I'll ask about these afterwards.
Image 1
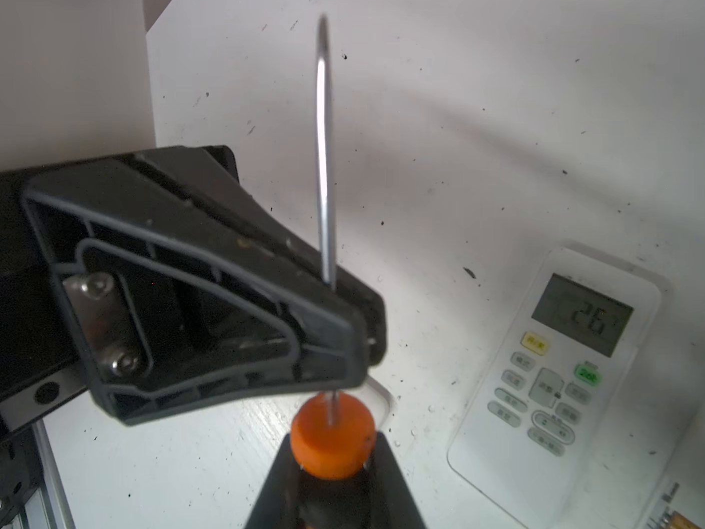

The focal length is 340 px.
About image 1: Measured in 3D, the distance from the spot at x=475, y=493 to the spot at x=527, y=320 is 9.5 centimetres.
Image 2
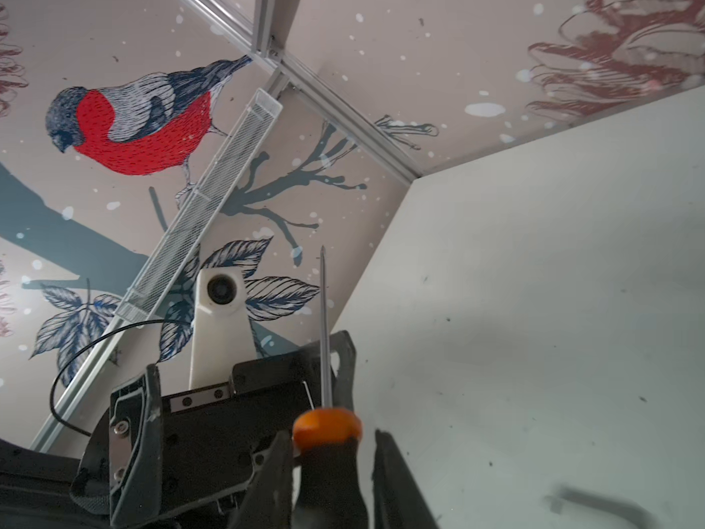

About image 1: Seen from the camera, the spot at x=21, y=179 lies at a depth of 7.1 centimetres.
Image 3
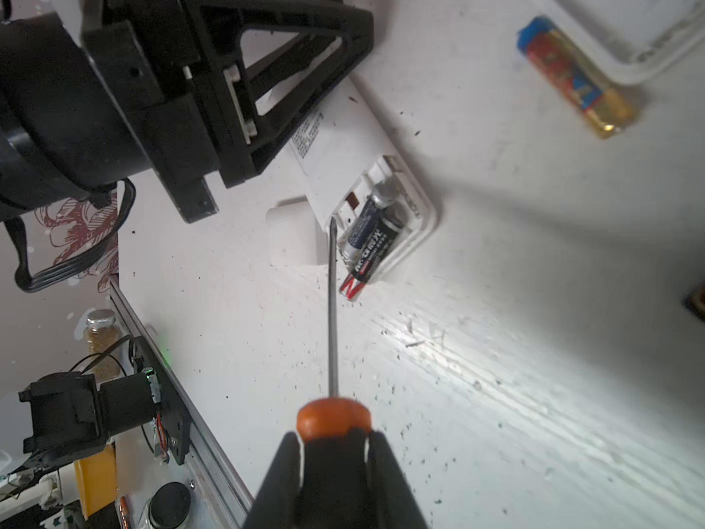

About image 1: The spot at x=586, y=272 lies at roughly 18.9 centimetres from the camera.
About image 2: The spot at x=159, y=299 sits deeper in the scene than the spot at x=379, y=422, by 17.4 centimetres.
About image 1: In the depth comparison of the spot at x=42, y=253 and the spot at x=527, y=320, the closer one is the spot at x=42, y=253.
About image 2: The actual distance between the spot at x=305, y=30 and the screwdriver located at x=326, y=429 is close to 67.2 centimetres.
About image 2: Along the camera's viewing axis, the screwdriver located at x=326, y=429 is 9.2 centimetres out.
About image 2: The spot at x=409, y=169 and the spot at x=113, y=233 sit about 63.4 centimetres from each other.
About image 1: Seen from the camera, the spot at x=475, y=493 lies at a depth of 19.4 centimetres.
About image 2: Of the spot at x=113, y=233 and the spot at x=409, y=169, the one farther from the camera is the spot at x=409, y=169.
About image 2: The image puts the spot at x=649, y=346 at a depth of 24.2 centimetres.
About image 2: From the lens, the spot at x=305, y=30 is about 59.6 centimetres away.
